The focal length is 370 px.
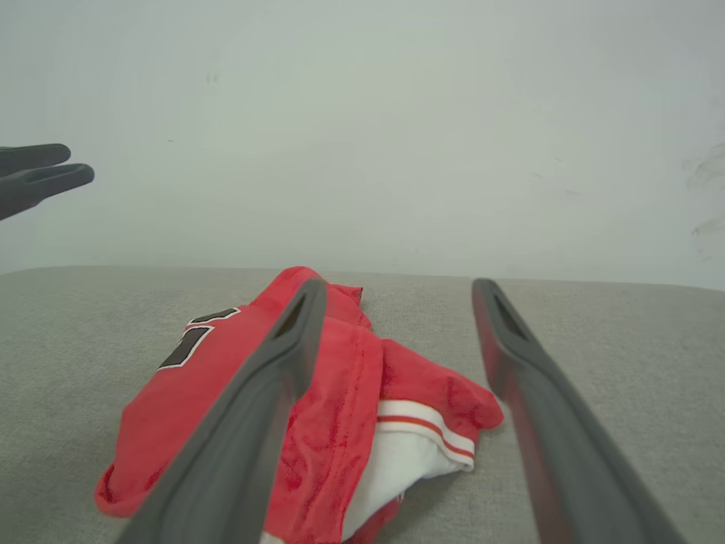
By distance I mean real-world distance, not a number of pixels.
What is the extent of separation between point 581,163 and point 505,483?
469 mm

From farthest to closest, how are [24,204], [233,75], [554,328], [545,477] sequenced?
[233,75] > [554,328] > [24,204] > [545,477]

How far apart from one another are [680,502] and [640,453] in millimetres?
32

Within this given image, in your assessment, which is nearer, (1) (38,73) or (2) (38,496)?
(2) (38,496)

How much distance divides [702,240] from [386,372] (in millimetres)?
587

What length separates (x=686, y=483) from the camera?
191 mm

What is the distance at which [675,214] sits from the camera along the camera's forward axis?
1.623ft

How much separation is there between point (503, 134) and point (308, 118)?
0.294 m

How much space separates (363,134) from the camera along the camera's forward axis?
56.0 centimetres

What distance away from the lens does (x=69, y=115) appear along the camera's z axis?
67.3cm

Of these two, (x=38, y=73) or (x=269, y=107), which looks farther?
(x=38, y=73)

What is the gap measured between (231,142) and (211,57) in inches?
4.95

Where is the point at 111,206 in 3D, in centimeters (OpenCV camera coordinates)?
(-48.3, -12.7, 73.8)

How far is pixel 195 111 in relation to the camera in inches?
24.04

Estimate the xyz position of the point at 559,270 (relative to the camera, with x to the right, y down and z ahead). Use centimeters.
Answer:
(32.3, -0.2, 57.4)

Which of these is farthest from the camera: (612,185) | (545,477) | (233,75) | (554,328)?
(233,75)

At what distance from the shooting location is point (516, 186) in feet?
1.761

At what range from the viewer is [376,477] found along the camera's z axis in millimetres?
171

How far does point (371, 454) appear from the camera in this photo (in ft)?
0.583

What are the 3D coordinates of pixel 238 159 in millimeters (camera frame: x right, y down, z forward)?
(-206, -189, 629)

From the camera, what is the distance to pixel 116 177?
27.71 inches

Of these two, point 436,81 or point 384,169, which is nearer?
point 436,81

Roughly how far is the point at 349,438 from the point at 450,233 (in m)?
0.466
